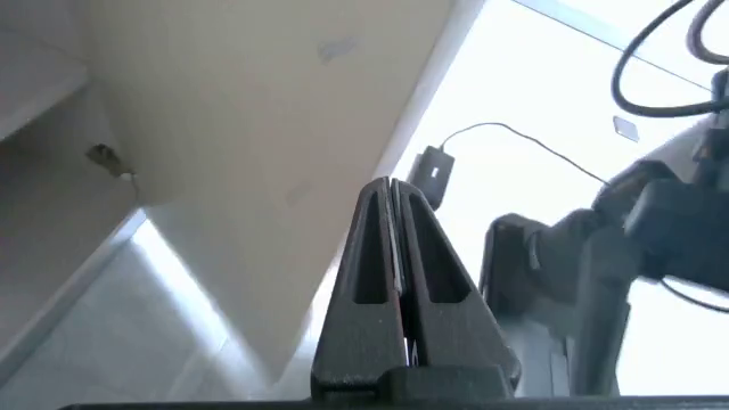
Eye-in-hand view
Operator: How far away does pixel [5, 347] sit from the point where this was shot? Answer in a sentence.
Robot: The estimated depth of pixel [5, 347] from the camera is 46.2 centimetres.
Operator: I want to know how far pixel [103, 202] is from the camera. Answer in a sentence.
Robot: The picture puts pixel [103, 202] at a depth of 60.7 centimetres.
Operator: Looking at this photo, what's the depth of pixel [168, 337]? Answer in a sentence.
Robot: The camera sees pixel [168, 337] at a depth of 65.4 centimetres.
Operator: Depth to pixel [99, 273], please. Answer in a sentence.
Robot: The depth at pixel [99, 273] is 65.5 centimetres.
